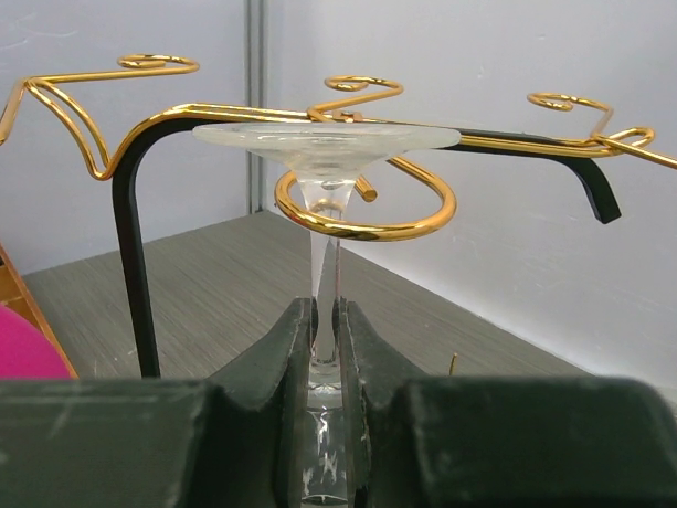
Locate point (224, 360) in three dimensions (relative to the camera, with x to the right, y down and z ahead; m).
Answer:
(-0.122, 0.114, 0.460)

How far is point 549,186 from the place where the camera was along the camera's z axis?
1.628 feet

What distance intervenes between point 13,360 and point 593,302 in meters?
0.535

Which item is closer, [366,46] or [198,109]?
[198,109]

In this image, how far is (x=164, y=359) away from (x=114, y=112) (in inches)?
15.61

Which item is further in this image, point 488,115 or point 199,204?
point 199,204

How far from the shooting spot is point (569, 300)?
1.692 feet

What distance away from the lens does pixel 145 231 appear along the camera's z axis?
2.390 feet

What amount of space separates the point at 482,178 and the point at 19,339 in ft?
1.663

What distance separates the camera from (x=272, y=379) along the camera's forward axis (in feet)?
0.254

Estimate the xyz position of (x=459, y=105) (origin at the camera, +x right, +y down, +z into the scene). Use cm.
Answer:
(15.1, -18.5, 54.2)

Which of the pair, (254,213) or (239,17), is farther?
(254,213)

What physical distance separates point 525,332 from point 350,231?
0.517 m

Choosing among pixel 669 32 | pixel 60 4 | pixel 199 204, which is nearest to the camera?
pixel 669 32

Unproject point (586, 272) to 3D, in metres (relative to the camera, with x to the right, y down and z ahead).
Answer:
(0.281, 0.021, 0.493)

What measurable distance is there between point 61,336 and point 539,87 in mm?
595

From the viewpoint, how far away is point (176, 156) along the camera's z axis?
72.7 centimetres

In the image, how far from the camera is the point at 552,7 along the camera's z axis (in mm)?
445

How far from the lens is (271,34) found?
73.5cm

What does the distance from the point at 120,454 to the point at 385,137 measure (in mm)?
95

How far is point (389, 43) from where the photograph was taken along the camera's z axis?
1.922 ft

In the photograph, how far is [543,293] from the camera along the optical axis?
0.535 meters

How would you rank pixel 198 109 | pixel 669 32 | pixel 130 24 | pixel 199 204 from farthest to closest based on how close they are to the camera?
pixel 199 204
pixel 130 24
pixel 669 32
pixel 198 109
